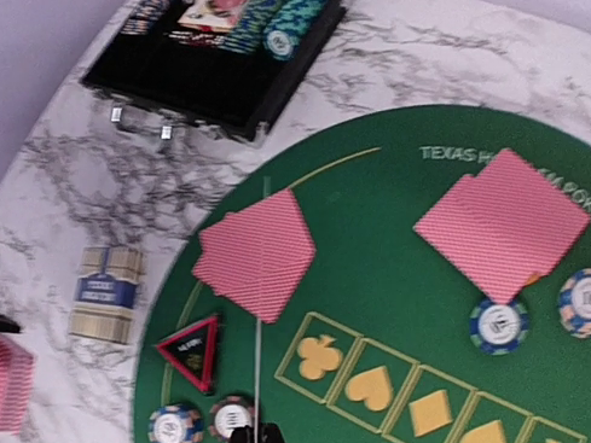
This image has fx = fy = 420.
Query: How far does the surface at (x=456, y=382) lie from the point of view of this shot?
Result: 25.4 cm
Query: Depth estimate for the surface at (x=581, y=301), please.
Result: 23.0 cm
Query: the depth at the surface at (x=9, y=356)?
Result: 20.8 cm
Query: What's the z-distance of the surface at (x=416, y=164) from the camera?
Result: 32.2 cm
